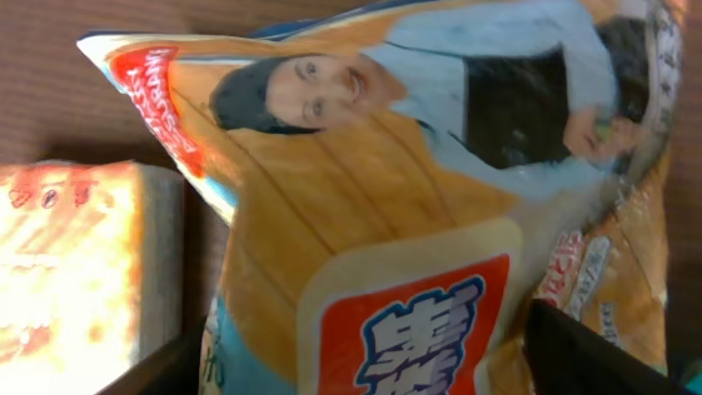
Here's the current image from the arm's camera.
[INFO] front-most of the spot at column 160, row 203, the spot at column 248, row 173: The spot at column 248, row 173.
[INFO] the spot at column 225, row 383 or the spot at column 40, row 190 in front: The spot at column 225, row 383.
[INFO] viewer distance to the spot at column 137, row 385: 66mm.
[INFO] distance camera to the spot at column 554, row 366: 82mm.
